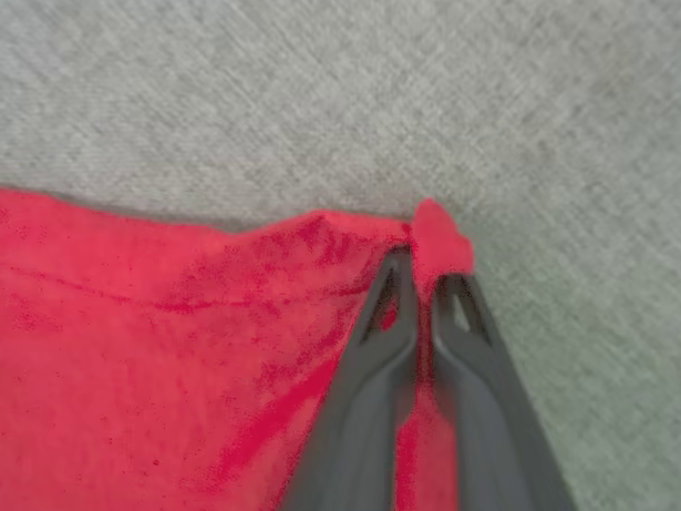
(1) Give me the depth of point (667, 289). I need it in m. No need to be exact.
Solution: 0.10 metres
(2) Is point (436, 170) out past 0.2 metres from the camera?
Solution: No
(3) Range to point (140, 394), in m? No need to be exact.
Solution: 0.11 metres
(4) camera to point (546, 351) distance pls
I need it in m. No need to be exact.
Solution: 0.10 metres
